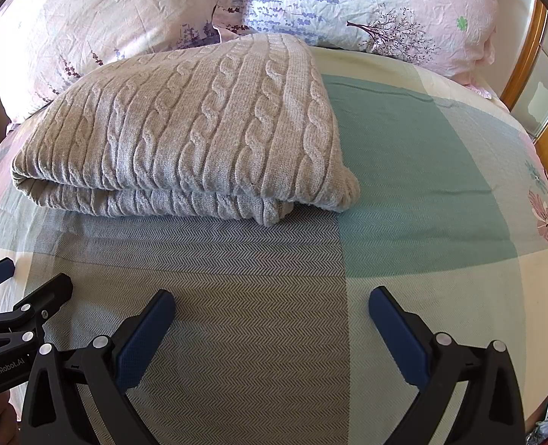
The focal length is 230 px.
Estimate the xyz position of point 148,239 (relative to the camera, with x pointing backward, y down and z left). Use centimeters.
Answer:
(-15.0, 1.2, 9.0)

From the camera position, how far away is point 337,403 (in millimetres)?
102

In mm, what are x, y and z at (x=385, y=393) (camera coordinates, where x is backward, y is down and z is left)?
(-103, 105, -69)

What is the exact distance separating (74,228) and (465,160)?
39.4cm

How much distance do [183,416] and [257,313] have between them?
0.279ft

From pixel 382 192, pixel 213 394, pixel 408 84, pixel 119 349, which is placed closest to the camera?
pixel 119 349

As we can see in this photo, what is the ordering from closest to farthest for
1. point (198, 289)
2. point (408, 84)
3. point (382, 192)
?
point (198, 289), point (382, 192), point (408, 84)

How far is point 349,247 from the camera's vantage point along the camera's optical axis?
15.0cm

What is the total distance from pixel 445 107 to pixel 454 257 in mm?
210

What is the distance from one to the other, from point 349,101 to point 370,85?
0.178 feet

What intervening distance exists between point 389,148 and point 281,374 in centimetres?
19.7

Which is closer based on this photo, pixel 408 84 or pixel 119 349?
pixel 119 349

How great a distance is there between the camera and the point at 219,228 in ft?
0.51

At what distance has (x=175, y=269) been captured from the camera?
0.14 m

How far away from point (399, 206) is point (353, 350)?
0.11 m

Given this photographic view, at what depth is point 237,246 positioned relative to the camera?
150 millimetres

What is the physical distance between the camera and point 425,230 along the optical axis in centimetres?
15.3

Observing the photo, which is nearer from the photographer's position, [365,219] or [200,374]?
[200,374]

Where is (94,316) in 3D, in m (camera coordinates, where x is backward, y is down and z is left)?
(-0.122, 0.068, 0.130)

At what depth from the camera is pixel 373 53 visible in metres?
0.26

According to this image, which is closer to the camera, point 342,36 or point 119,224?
point 119,224

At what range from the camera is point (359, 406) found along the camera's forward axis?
0.330ft

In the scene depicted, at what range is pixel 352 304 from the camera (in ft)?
0.43
